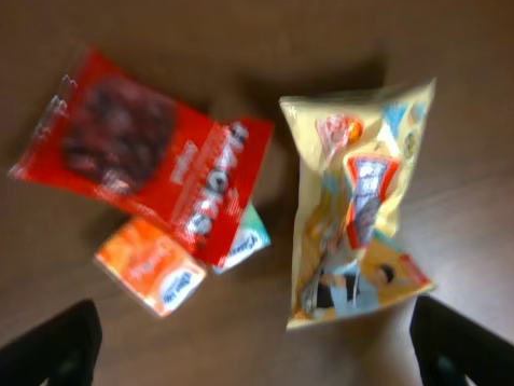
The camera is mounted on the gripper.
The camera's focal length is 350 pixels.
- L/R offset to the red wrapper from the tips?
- 9.5 cm left
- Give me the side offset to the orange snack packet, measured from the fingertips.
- 9.2 cm left
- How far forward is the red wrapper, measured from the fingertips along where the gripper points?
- 17.1 cm
